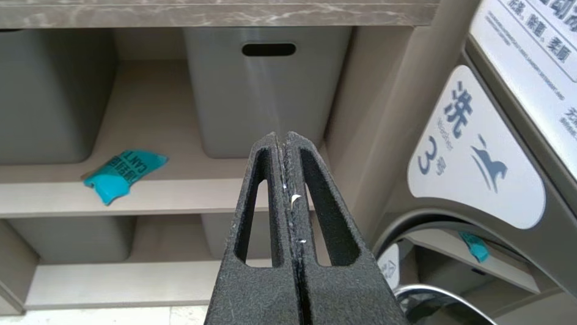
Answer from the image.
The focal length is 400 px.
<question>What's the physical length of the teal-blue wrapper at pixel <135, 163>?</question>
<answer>around 122 mm</answer>
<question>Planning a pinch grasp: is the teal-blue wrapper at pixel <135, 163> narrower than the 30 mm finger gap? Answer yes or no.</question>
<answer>no</answer>
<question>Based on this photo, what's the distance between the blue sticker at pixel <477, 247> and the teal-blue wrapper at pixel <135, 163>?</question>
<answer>Just about 579 mm.</answer>
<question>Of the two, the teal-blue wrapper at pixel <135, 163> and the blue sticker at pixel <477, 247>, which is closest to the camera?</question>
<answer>The blue sticker, it seems.</answer>
